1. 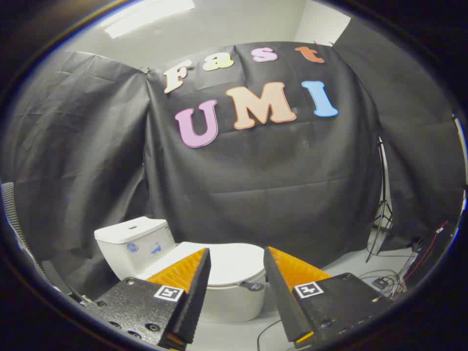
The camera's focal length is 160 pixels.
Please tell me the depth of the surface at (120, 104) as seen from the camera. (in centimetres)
75.4 centimetres.
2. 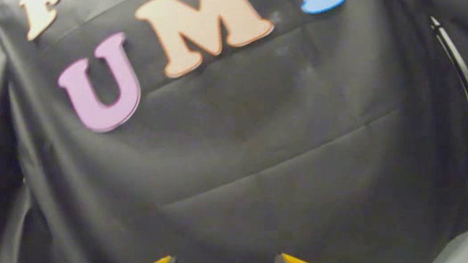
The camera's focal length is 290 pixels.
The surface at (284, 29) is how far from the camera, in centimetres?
77.4 centimetres.
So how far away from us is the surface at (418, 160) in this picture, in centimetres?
69.0 centimetres.
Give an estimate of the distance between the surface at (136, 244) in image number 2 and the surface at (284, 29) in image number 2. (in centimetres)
83.7 centimetres.
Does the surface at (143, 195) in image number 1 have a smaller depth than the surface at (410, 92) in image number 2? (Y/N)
N.
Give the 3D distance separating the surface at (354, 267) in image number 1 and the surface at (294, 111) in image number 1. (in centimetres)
104.5 centimetres.
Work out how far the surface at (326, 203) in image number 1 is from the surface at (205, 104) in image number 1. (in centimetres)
93.1 centimetres.
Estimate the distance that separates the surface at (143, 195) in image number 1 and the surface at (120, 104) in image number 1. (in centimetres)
75.7 centimetres.
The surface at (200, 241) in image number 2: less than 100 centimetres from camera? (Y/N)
Y.
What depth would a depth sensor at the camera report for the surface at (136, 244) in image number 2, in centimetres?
74.7 centimetres.
